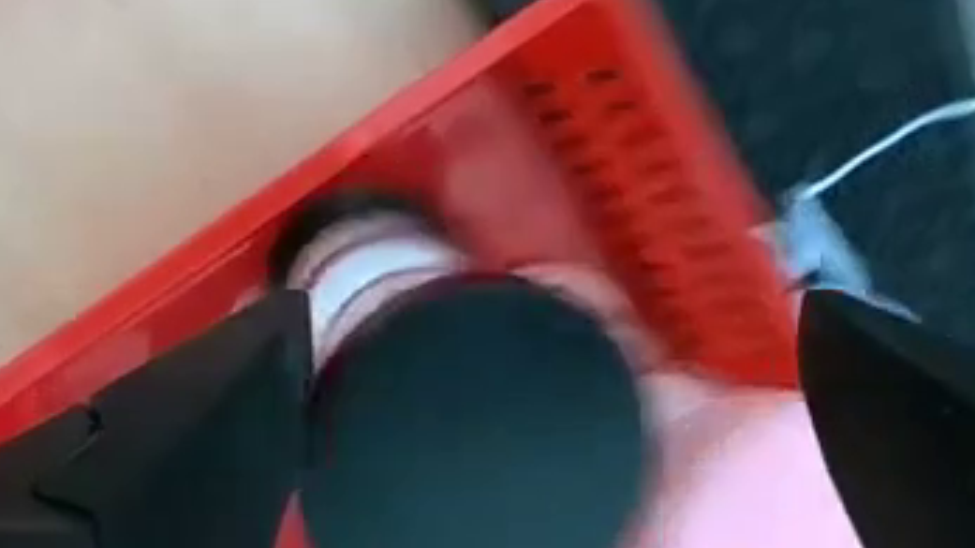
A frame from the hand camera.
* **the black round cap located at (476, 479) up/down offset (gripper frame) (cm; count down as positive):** 2.0
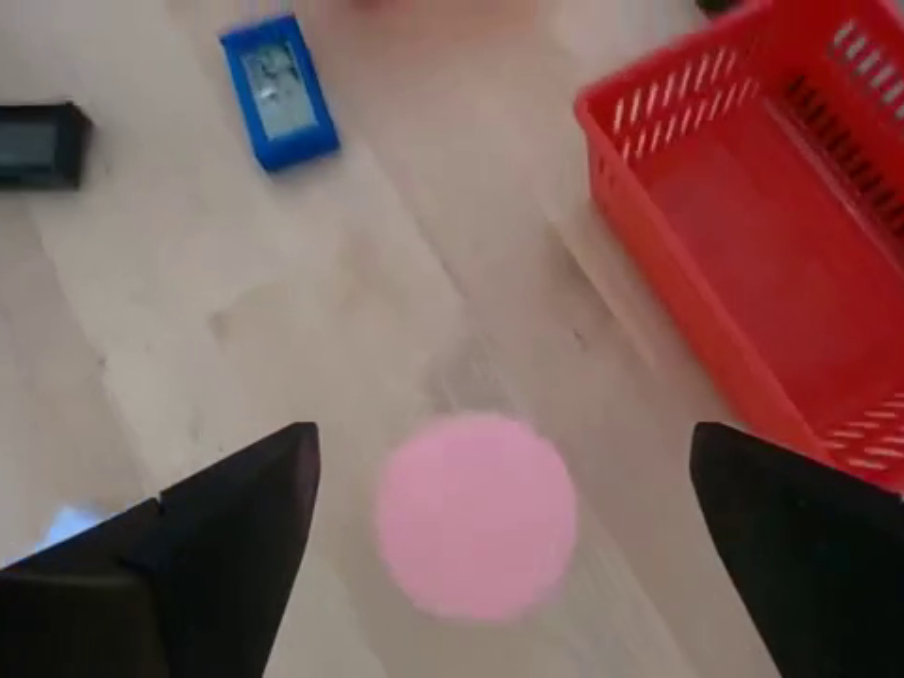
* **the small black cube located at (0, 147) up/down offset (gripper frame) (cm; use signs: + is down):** -4.3
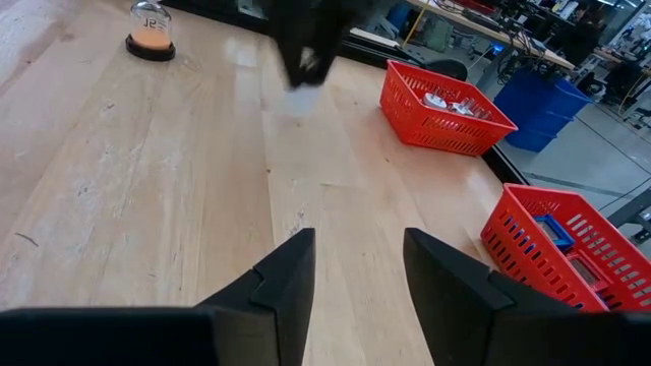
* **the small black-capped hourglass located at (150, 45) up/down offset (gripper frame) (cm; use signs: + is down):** -7.1
